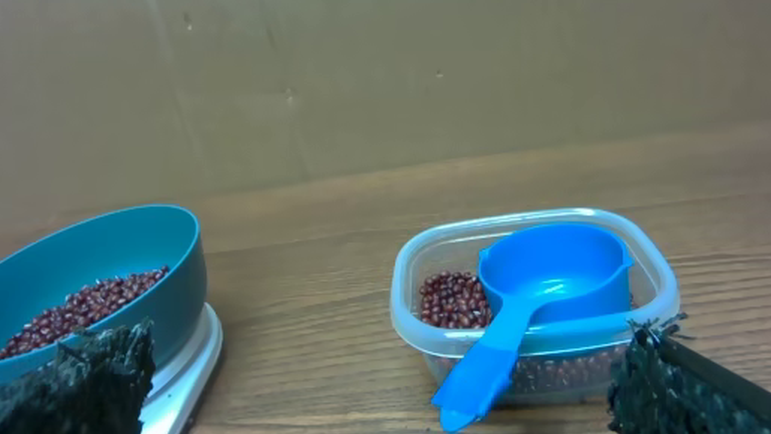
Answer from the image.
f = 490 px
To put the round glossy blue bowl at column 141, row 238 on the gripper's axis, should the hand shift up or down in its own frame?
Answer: It's down in the gripper's frame.
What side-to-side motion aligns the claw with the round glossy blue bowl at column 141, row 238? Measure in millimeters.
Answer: I'd say 209 millimeters left.
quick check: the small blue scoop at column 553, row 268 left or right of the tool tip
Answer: Going by the photo, right.
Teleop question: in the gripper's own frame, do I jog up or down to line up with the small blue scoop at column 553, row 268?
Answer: It's down in the gripper's frame.
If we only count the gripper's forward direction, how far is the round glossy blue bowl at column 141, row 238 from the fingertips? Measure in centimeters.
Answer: 27.0 centimeters forward.
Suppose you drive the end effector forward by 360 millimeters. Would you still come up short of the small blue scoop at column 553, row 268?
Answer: No
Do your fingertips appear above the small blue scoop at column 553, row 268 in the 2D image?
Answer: No.
